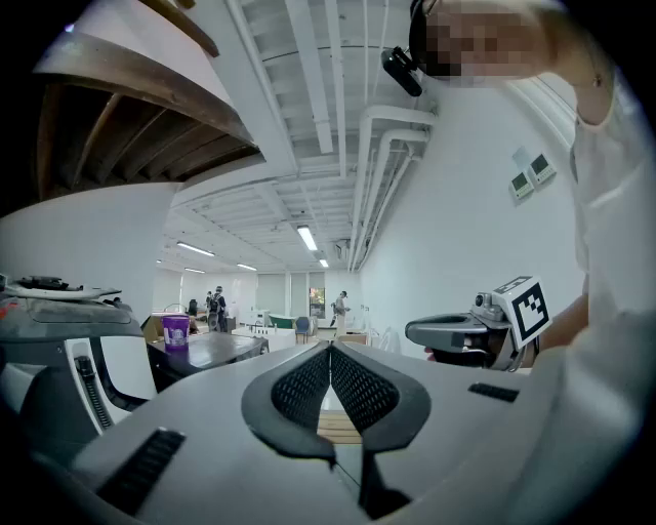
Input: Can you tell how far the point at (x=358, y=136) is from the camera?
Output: 122.1 cm
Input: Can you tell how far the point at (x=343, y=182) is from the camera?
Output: 189.9 cm
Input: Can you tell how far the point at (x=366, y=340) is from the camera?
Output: 286.0 cm
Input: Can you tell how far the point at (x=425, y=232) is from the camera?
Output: 114.6 cm
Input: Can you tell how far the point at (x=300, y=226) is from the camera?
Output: 249.6 cm
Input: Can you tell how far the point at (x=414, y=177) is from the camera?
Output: 124.6 cm
